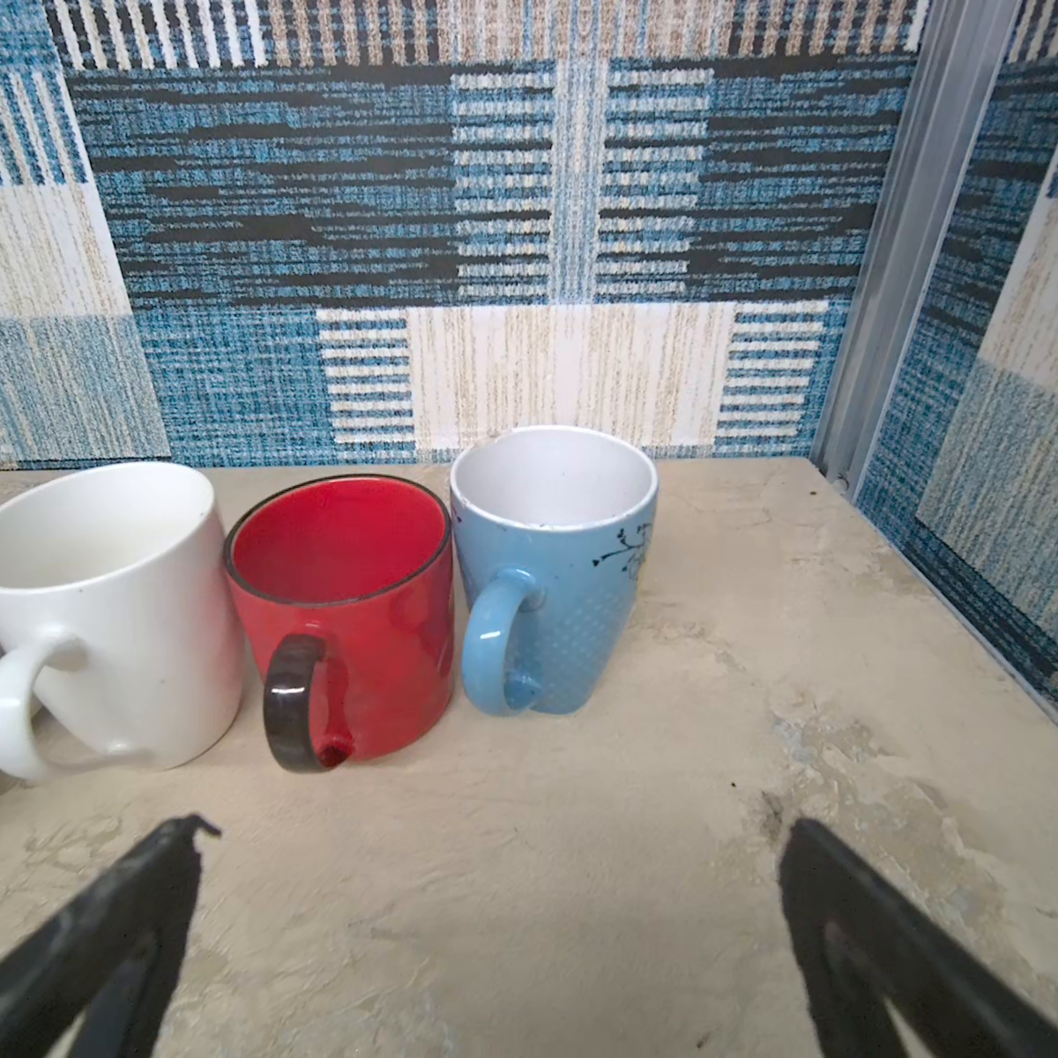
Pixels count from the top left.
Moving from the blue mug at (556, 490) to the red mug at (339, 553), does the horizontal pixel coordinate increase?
No.
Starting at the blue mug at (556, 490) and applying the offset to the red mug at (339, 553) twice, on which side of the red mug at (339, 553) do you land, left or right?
Left.
